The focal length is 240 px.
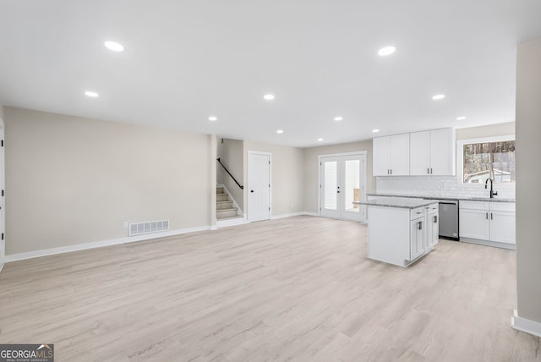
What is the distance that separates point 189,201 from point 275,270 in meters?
3.51

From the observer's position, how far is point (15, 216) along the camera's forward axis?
13.3 feet

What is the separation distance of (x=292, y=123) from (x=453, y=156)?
12.5 feet

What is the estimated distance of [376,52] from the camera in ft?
7.61

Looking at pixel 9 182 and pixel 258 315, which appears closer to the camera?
pixel 258 315

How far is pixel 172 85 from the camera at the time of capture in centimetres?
316

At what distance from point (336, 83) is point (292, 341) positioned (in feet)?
9.41

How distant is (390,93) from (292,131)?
2917 millimetres

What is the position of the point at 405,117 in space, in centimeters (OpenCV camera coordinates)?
(262, -124, 470)

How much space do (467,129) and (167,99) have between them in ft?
21.3

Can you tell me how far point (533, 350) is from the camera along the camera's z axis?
1.89 meters

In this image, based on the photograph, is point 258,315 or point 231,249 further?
point 231,249

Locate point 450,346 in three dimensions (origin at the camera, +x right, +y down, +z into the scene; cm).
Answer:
(145, 133, 194)

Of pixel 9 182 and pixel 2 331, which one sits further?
pixel 9 182

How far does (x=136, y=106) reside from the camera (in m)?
4.02

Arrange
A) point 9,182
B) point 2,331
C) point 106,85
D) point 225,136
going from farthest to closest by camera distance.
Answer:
1. point 225,136
2. point 9,182
3. point 106,85
4. point 2,331

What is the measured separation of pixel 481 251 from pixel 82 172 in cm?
772

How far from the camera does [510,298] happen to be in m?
2.73

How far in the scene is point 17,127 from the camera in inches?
161

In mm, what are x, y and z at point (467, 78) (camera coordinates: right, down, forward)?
(2380, -1238, 2918)

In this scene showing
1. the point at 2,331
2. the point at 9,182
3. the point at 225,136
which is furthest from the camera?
the point at 225,136

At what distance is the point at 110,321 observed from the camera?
229cm

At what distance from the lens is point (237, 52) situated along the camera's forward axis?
2.34 meters
